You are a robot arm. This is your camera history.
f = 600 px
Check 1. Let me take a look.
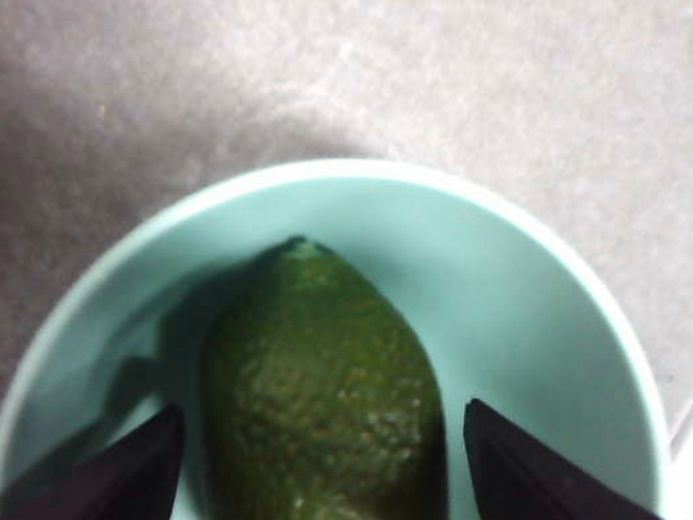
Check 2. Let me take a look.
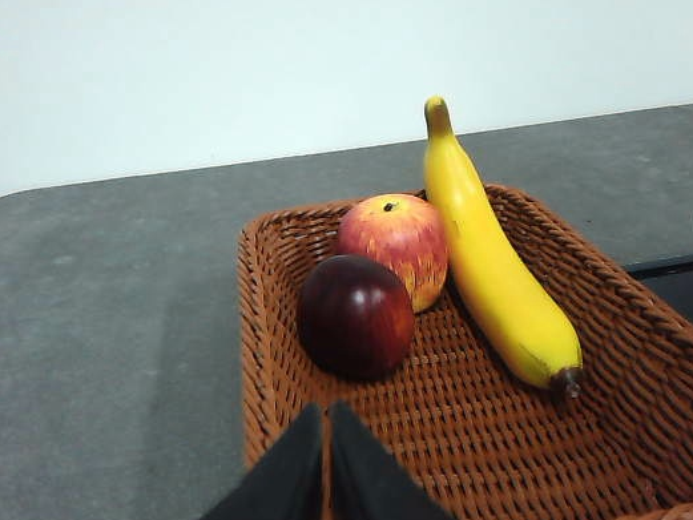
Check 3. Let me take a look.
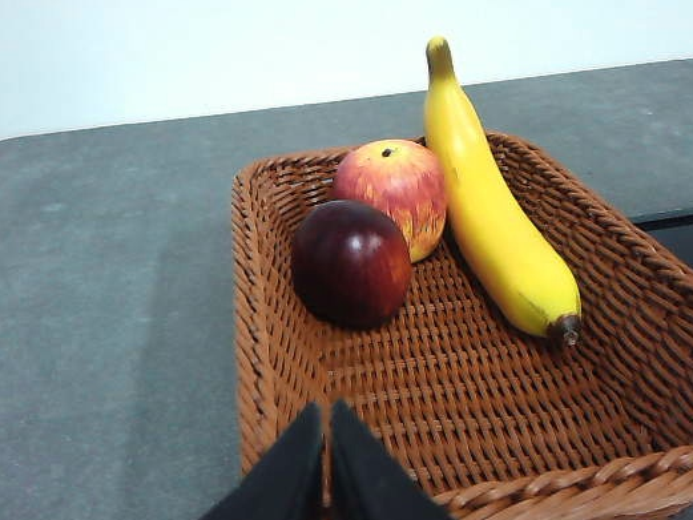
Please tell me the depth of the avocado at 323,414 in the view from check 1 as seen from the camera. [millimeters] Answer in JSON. {"value_mm": 101}
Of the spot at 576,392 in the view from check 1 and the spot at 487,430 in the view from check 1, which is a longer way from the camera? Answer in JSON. {"value": "spot at 576,392 in the view from check 1"}
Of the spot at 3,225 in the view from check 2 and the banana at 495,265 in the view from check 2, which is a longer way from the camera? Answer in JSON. {"value": "spot at 3,225 in the view from check 2"}
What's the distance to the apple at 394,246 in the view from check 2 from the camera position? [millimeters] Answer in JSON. {"value_mm": 349}
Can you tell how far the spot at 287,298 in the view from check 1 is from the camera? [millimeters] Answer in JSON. {"value_mm": 114}
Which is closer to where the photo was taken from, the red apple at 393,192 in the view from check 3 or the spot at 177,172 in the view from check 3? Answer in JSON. {"value": "red apple at 393,192 in the view from check 3"}
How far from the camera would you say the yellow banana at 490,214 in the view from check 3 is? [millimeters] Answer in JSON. {"value_mm": 338}
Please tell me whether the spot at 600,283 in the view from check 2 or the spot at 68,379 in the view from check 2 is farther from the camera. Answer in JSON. {"value": "spot at 68,379 in the view from check 2"}
